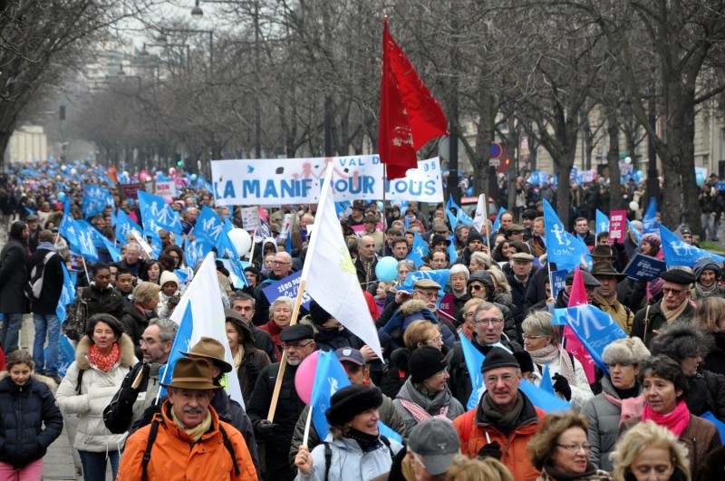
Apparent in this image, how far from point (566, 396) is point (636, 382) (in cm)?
47

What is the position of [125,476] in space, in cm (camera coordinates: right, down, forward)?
(-94, 93, 1017)

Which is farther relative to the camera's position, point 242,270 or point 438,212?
point 438,212

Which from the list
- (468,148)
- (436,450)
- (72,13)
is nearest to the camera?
(436,450)

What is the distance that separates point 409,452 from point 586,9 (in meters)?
31.5

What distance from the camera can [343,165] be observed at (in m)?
34.2

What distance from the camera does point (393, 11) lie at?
198 feet

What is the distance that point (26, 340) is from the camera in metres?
32.7

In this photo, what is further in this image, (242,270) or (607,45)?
(607,45)

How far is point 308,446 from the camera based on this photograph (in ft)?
39.2

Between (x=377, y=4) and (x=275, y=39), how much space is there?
18.1 feet

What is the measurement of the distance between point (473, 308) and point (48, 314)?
440 inches

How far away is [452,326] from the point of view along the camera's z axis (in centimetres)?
1987

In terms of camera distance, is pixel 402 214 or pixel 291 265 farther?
pixel 402 214

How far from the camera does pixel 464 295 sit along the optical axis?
69.0ft

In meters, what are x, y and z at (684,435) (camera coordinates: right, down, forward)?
(1.42, 0.86, 11.33)

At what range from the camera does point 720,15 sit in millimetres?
34750

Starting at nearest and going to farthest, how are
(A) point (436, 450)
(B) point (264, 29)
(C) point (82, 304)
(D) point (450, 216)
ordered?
(A) point (436, 450) < (C) point (82, 304) < (D) point (450, 216) < (B) point (264, 29)

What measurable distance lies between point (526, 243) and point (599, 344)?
11219mm

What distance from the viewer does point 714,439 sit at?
11.3 metres

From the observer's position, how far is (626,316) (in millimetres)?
19401

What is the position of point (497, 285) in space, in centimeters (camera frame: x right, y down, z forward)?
(109, 37, 2092)

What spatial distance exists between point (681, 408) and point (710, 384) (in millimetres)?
1310
